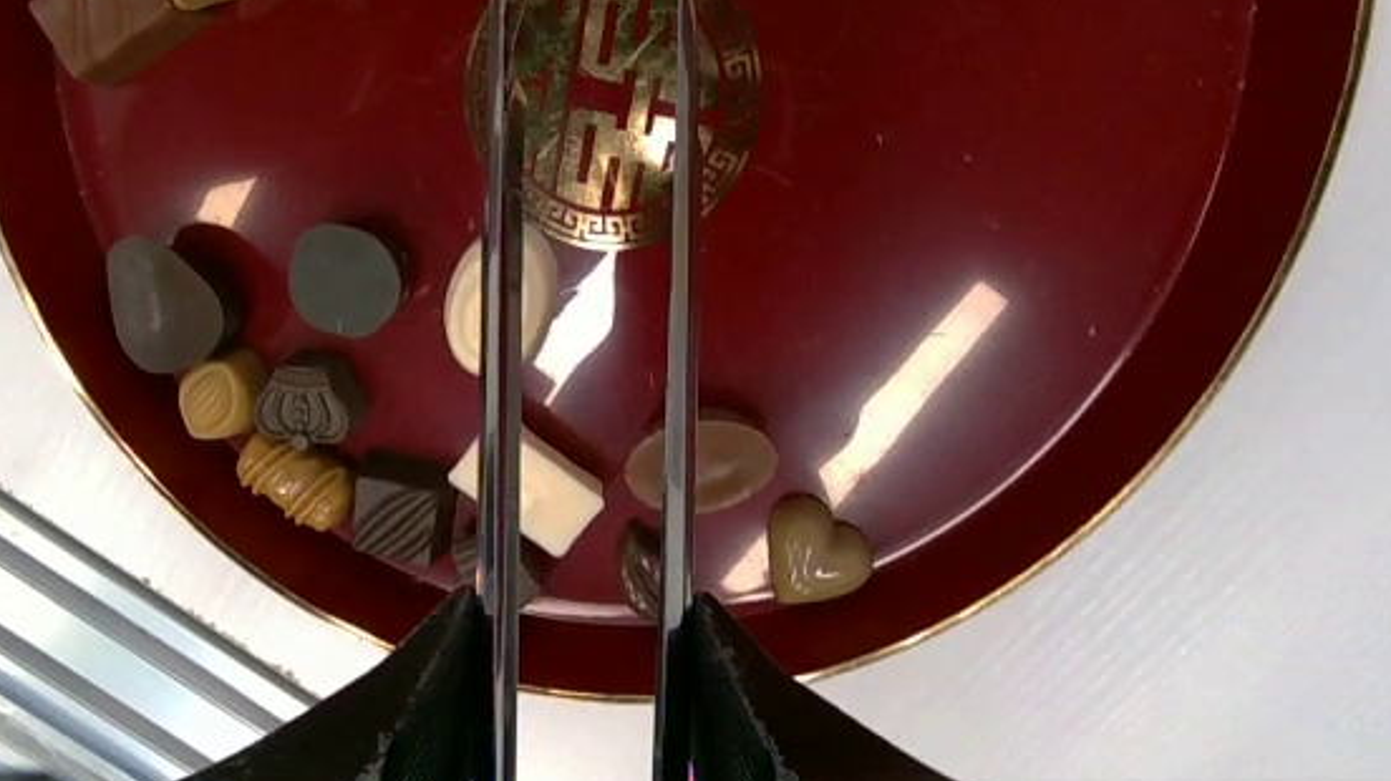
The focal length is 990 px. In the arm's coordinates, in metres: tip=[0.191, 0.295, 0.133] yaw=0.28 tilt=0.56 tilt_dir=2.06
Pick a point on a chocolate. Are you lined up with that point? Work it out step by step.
Chocolate: pixel (107, 21)
Spot straight below the gripper: (647, 419)
Offset right in the picture ≈ -0.124 m
Offset up in the picture ≈ 0.095 m
Picture right, in the arm's axes = (cos(yaw), sin(yaw)) = (cos(0.28), sin(0.28)) = (0.961, 0.276)
Picture up, in the arm's axes = (-sin(yaw), cos(yaw)) = (-0.276, 0.961)
Move = offset right * picture right + offset up * picture up = -0.124 * (0.961, 0.276) + 0.095 * (-0.276, 0.961) = (-0.145, 0.057) m
Target = tip + move = (0.191, 0.295) + (-0.145, 0.057) = (0.046, 0.352) m
Length of the move = sqrt((-0.145)^2 + 0.057^2) = 0.156 m
Lined up (within 0.02 m)? 0.156 >= 0.02, so no
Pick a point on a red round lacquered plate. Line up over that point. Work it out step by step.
Red round lacquered plate: pixel (1019, 127)
Spot straight below the gripper: (647, 419)
Offset right in the picture ≈ 0.083 m
Offset up in the picture ≈ 0.073 m
Picture right, in the arm's axes = (cos(yaw), sin(yaw)) = (cos(0.28), sin(0.28)) = (0.961, 0.276)
Picture up, in the arm's axes = (-sin(yaw), cos(yaw)) = (-0.276, 0.961)
Move = offset right * picture right + offset up * picture up = 0.083 * (0.961, 0.276) + 0.073 * (-0.276, 0.961) = (0.060, 0.093) m
Target = tip + move = (0.191, 0.295) + (0.060, 0.093) = (0.251, 0.388) m
Length of the move = sqrt(0.060^2 + 0.093^2) = 0.111 m
Lined up before moving (within 0.02 m)? 0.111 >= 0.02, so no
